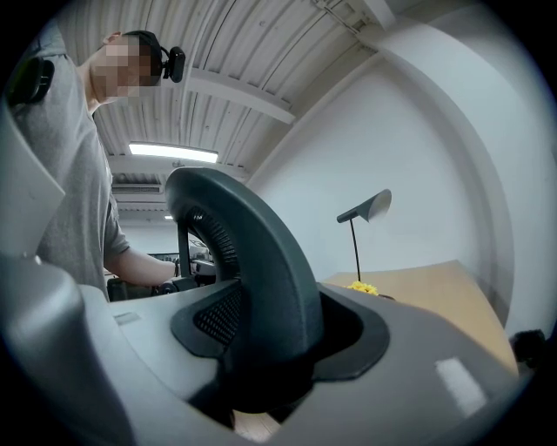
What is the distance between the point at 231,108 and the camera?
141.9 centimetres

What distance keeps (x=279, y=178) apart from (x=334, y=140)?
96.7 centimetres

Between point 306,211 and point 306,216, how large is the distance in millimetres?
61

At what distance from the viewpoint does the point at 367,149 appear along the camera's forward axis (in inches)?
36.57

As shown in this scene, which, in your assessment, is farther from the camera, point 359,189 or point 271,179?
point 271,179

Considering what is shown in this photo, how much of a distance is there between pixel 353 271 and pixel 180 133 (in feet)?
7.979

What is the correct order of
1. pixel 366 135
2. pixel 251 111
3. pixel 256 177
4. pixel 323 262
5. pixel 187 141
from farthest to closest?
pixel 256 177 > pixel 187 141 > pixel 251 111 > pixel 323 262 > pixel 366 135

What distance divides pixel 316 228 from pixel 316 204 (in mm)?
268

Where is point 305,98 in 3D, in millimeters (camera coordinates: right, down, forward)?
(323, -1497, 1304)

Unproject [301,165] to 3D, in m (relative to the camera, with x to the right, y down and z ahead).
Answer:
(0.268, -0.662, 1.572)

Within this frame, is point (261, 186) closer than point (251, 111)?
No

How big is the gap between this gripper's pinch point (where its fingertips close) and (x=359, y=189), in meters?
1.192

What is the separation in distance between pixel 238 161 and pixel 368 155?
95.03 inches

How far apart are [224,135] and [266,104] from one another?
3.132ft

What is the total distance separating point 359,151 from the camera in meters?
0.989

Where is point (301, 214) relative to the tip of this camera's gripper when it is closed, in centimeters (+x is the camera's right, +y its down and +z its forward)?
(26.9, -9.2, 149.1)

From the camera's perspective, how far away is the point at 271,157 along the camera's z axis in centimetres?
204.1

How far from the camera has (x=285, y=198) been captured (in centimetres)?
185.6

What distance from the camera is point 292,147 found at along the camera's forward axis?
1.693 metres

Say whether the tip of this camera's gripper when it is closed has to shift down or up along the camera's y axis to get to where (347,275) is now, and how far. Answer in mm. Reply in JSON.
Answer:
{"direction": "down", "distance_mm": 430}

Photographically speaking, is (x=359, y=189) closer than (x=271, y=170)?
Yes

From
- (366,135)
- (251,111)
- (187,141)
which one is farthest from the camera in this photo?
(187,141)

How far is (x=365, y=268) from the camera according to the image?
3.170ft

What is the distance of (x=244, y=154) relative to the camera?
7.922ft

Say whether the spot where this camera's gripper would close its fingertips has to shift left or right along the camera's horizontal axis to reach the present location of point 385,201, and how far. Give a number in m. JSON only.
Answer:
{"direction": "right", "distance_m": 0.429}

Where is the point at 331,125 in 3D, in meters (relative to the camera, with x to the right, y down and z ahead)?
(0.548, -0.999, 1.192)

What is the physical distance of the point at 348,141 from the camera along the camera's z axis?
41.79 inches
